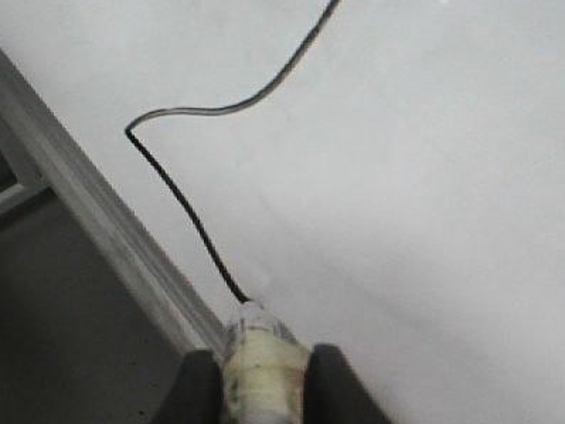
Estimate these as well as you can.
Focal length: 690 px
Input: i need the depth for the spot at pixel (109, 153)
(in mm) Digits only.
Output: 241
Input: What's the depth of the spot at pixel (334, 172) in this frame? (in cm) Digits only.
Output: 18.9
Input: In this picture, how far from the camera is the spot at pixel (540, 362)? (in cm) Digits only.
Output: 16.0
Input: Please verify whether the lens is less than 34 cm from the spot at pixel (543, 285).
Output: yes
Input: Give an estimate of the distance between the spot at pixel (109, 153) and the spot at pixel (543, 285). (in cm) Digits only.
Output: 14.9
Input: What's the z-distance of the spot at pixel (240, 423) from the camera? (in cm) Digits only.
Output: 10.3
